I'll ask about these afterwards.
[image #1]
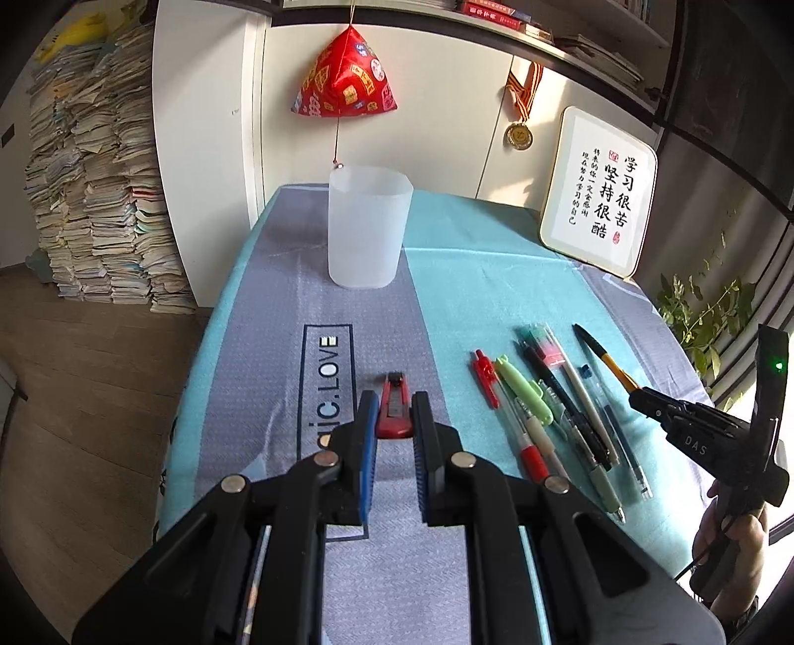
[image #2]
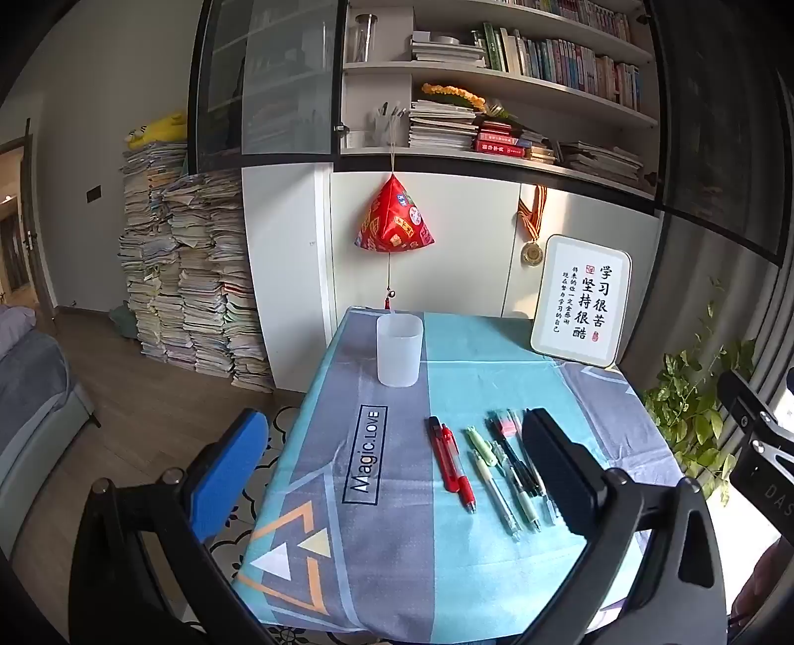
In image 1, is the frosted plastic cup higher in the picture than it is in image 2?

yes

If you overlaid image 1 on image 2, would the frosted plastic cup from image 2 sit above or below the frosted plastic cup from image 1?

below

